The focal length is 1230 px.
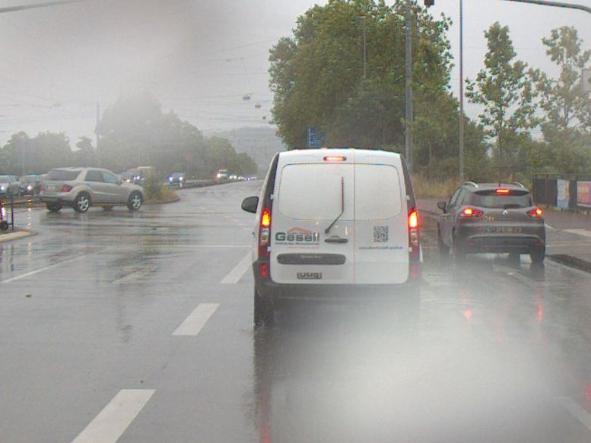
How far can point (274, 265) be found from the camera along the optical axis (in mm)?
12147

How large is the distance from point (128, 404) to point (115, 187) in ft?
143

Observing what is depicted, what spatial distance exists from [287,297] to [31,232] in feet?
77.7

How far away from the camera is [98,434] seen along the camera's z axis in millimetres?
7471

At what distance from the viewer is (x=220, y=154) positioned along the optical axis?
12265 mm

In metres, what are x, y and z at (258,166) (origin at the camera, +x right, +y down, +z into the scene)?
(-0.36, -0.52, 12.17)

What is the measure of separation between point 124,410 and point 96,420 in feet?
1.28

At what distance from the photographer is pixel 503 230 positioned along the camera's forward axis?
74.3 ft

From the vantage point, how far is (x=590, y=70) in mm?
31566

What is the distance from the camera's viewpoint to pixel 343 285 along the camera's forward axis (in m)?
12.2

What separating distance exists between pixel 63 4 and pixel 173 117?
2076 centimetres

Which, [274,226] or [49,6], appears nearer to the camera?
[274,226]

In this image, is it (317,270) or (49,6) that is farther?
(49,6)

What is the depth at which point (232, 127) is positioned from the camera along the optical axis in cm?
1230

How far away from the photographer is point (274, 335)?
12230 mm

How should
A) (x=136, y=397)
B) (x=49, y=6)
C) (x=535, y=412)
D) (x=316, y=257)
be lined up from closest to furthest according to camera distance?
1. (x=535, y=412)
2. (x=136, y=397)
3. (x=316, y=257)
4. (x=49, y=6)

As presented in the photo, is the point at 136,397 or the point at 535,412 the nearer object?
the point at 535,412

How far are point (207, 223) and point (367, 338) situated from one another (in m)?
1.92

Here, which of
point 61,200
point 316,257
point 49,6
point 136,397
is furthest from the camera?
point 61,200

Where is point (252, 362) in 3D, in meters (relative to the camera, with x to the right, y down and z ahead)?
(-0.42, 1.33, 12.24)

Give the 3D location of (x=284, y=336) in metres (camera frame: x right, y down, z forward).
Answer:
(-0.10, 1.08, 12.26)

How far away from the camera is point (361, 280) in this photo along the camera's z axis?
12.3 metres

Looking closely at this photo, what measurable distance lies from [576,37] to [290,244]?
3848 centimetres
